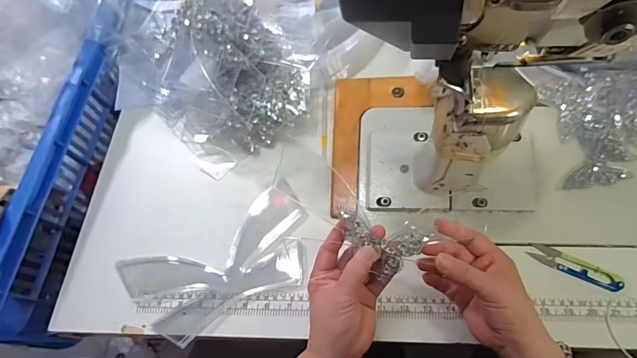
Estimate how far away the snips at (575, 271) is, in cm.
44.9
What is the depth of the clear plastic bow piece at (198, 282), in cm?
47.2
